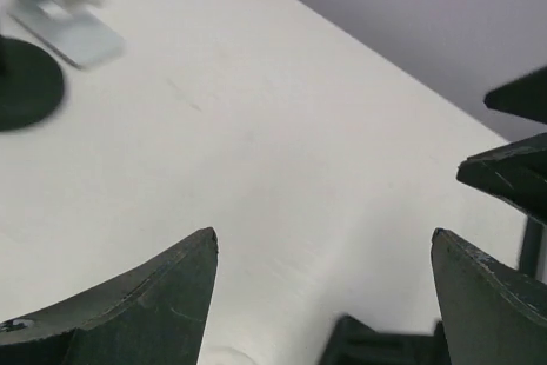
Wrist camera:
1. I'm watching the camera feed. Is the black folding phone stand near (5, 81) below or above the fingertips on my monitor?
Above
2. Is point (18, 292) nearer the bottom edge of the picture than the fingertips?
Yes
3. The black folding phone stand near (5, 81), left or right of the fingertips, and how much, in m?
Left by 0.300 m
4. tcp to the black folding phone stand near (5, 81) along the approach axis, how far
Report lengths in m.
0.262 m
